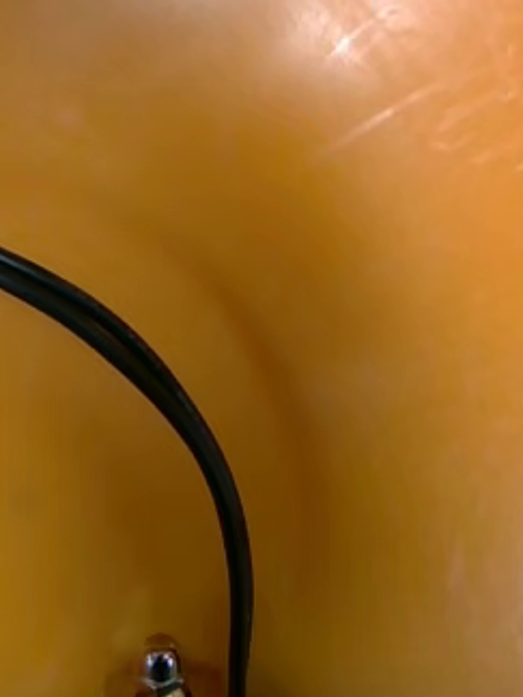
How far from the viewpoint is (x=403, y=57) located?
79 millimetres

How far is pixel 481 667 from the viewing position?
9.8 centimetres

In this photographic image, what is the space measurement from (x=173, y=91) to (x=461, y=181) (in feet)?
0.094

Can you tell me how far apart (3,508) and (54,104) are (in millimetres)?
43

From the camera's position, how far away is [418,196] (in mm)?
83

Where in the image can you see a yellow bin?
[433, 123]

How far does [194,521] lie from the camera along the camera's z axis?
0.299 feet

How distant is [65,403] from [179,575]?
0.076 feet

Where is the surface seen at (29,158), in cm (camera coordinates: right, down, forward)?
(-2.2, -1.8, 7.9)

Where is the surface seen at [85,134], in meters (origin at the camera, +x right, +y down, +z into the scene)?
(-0.017, -0.020, 0.079)

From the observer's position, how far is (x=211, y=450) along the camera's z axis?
8.5 cm

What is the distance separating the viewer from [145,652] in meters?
0.093

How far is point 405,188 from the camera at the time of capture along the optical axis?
0.083m

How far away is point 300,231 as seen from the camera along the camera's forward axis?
0.083 metres

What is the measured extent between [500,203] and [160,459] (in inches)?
1.67
